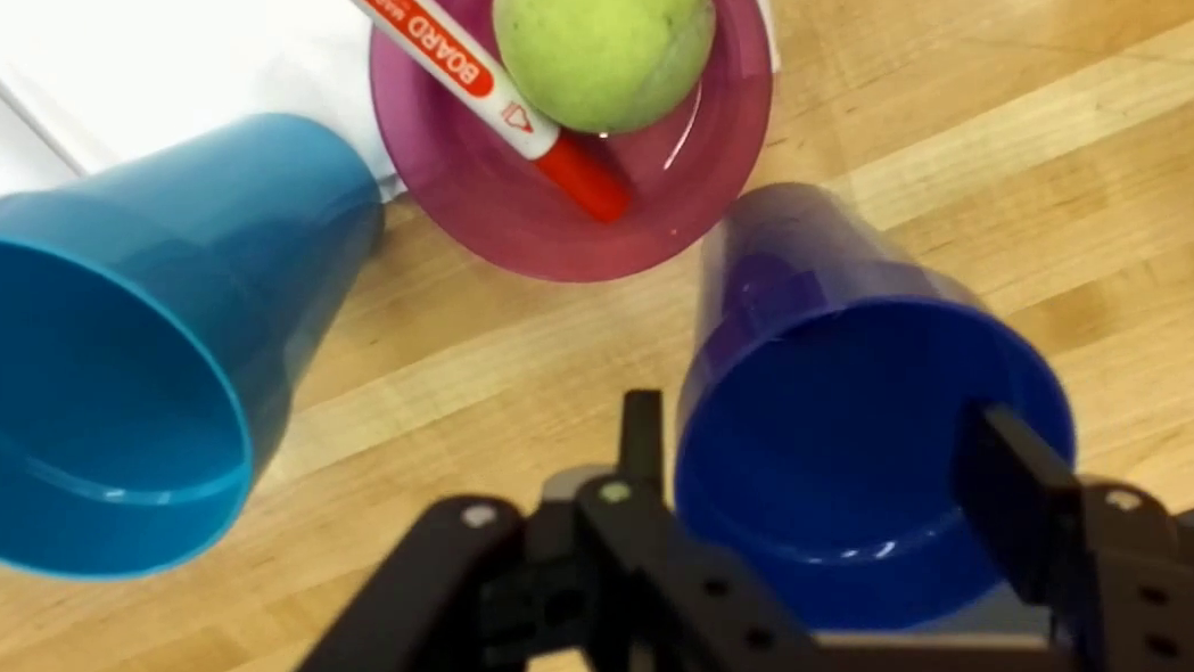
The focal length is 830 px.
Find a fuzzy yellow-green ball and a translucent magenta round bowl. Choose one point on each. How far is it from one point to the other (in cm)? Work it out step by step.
Fuzzy yellow-green ball: at (603, 37), depth ≈ 22.0 cm
Translucent magenta round bowl: at (509, 224), depth ≈ 27.9 cm
Gap in the image plane ≈ 5.4 cm
Depth gap = 27.9 - 22.0 = 5.9 cm
Total distance = sqrt(gap in the image plane^2 + depth gap^2) = sqrt(5.4^2 + 5.9^2) = 8.0 cm
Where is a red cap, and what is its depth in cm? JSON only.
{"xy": [587, 178], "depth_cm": 27.6}
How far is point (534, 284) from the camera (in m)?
0.32
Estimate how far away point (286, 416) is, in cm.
20.7
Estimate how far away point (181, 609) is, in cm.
39.0
